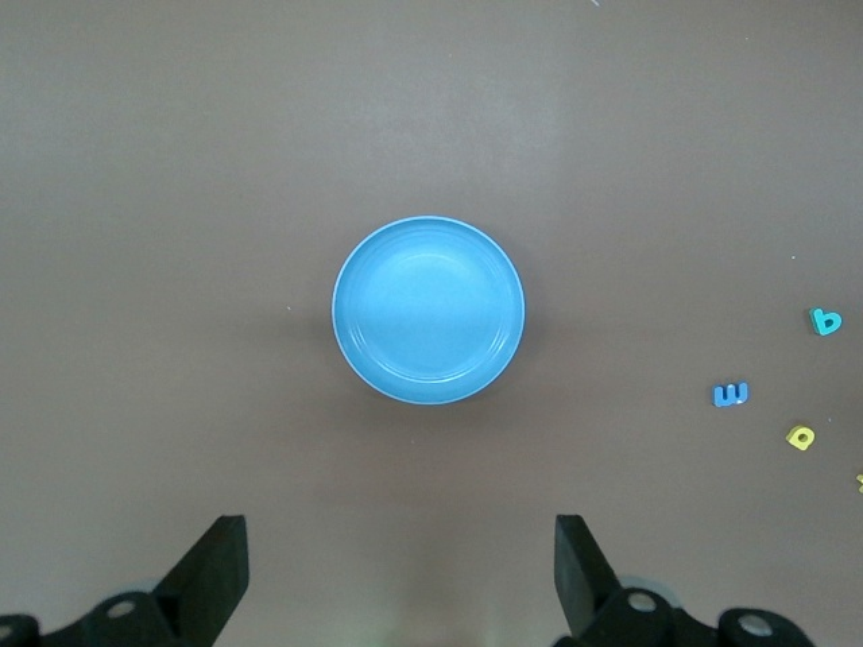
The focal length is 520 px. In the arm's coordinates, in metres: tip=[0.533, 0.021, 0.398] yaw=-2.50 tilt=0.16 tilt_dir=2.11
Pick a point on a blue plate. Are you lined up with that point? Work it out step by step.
Blue plate: at (429, 309)
Where the gripper would land: (431, 293)
Gap right in the image: about -0.003 m
Gap up in the image: about -0.017 m
Image right, in the arm's axes = (cos(yaw), sin(yaw)) = (cos(-2.50), sin(-2.50)) = (-0.801, -0.598)
Image up, in the arm's axes = (-sin(yaw), cos(yaw)) = (0.598, -0.801)
Move = gap right * image right + gap up * image up = -0.003 * (-0.801, -0.598) + (-0.017) * (0.598, -0.801) = (-0.008, 0.015) m
Target = tip + move = (0.533, 0.021) + (-0.008, 0.015) = (0.525, 0.036) m
Length of the move = sqrt((-0.008)^2 + 0.015^2) = 0.017 m
Lined up (within 0.02 m)? 0.017 < 0.02, so yes
